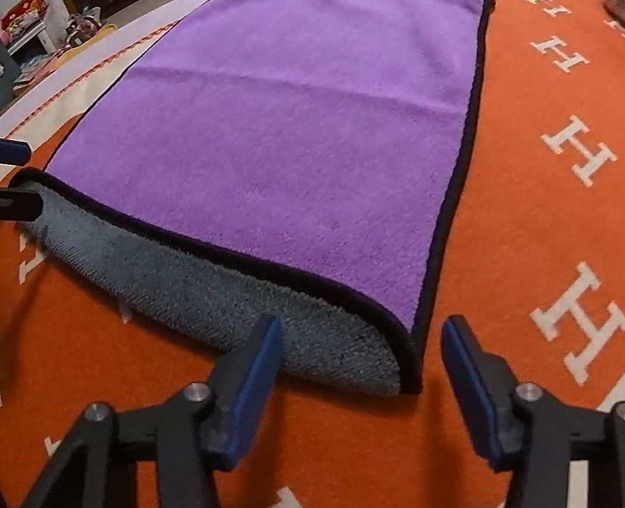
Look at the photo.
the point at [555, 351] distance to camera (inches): 5.1
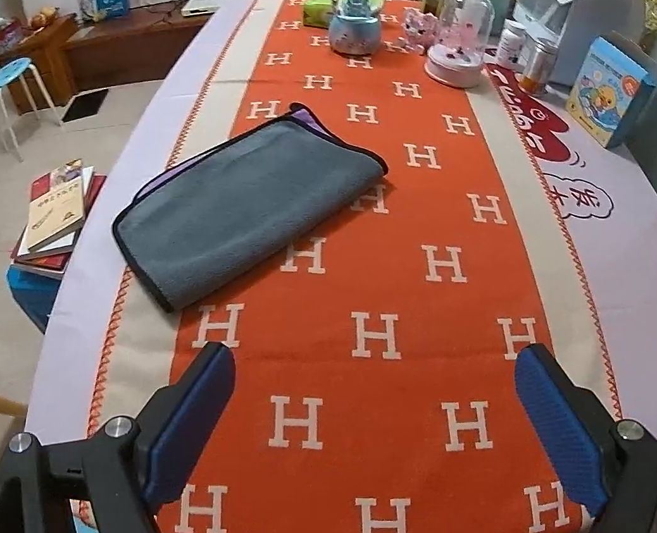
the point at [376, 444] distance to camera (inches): 12.0
